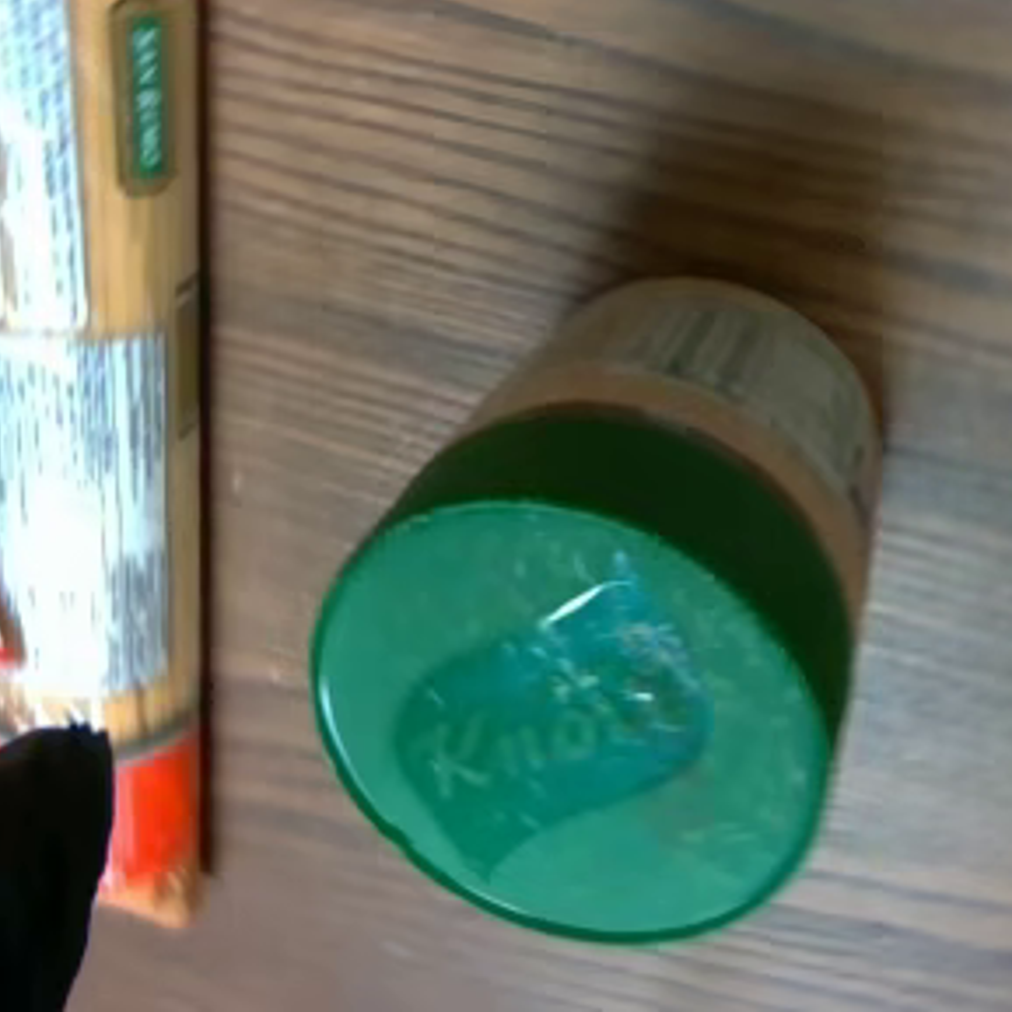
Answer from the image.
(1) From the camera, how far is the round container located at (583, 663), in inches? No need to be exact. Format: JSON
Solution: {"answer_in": 5}
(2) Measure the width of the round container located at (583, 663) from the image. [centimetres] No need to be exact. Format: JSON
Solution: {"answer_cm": 6}
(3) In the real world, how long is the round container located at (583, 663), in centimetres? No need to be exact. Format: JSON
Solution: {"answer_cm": 9}
